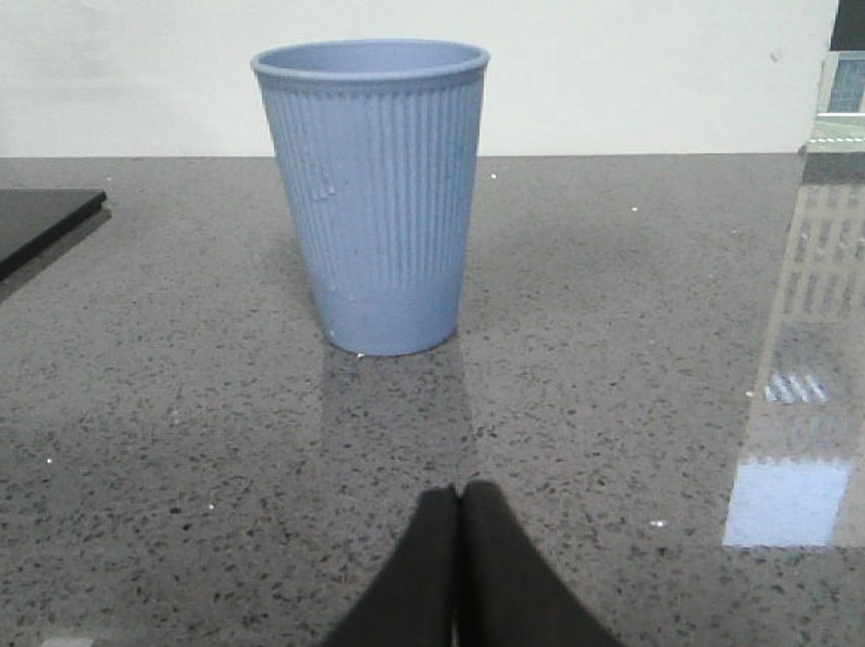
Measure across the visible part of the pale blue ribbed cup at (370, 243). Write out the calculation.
True size ~ 12.3 cm
Edge pixels: (370, 40), (370, 354)
Size in pixels = 354 - 40 = 314 px
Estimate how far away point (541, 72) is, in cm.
53.1
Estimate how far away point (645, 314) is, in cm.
31.6
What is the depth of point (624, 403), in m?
0.256
